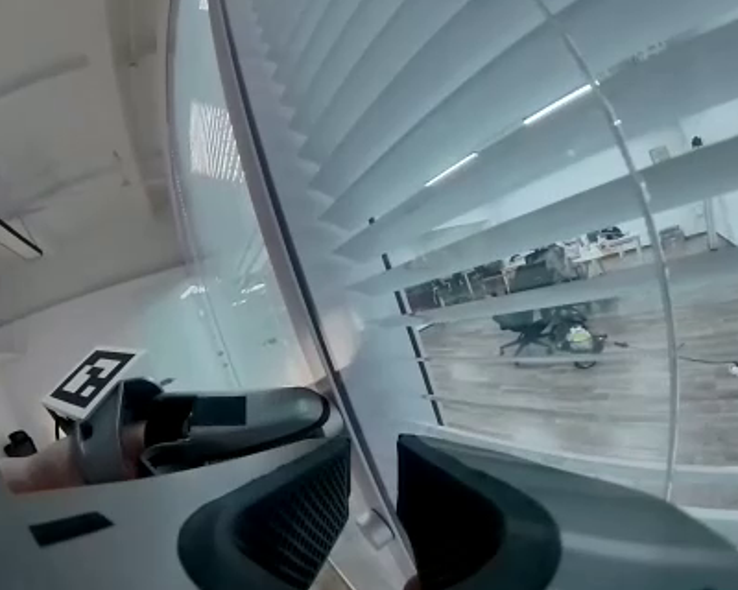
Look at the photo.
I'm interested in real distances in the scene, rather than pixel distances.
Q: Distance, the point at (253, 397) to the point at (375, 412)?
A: 7.7cm
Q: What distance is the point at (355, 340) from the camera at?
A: 16.7cm
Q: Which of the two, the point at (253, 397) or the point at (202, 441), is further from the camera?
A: The point at (253, 397)
